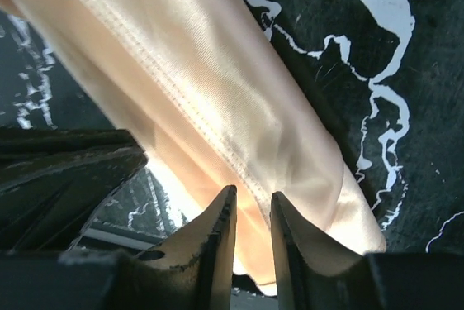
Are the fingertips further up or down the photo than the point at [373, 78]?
down
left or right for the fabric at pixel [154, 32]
left
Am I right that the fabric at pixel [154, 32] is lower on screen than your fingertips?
no
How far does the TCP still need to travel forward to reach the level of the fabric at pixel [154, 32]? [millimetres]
42
